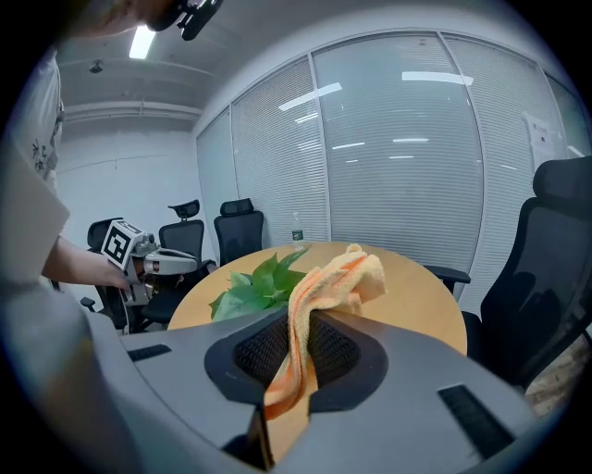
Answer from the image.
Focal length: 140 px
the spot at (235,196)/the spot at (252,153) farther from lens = spot at (235,196)
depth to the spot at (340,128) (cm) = 84
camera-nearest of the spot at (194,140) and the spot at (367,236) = spot at (367,236)
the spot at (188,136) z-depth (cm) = 192
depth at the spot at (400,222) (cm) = 82
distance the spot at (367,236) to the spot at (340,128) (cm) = 82
